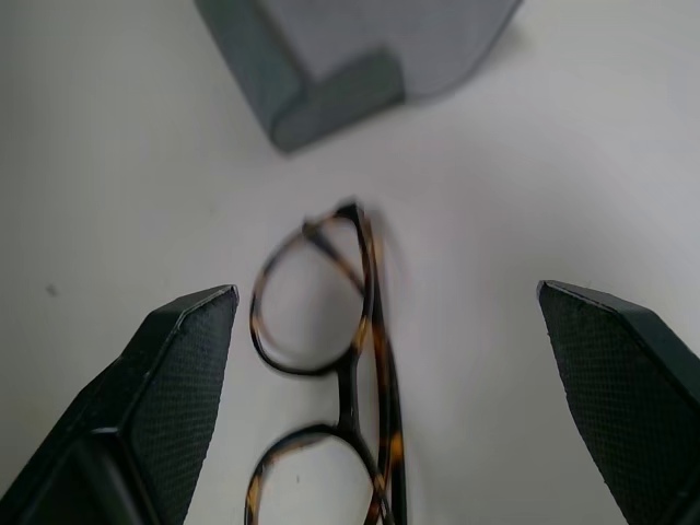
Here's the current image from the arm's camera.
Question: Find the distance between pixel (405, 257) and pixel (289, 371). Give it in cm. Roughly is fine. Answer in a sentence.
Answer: The estimated distance from pixel (289, 371) to pixel (405, 257) is 6 cm.

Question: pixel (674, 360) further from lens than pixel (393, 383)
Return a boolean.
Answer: False

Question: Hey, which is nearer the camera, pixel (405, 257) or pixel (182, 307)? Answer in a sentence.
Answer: Depth-wise, of pixel (405, 257) and pixel (182, 307), the nearer is pixel (182, 307).

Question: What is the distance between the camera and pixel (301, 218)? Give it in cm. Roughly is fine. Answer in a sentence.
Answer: Relative to the camera, pixel (301, 218) sits at a depth of 16 cm.

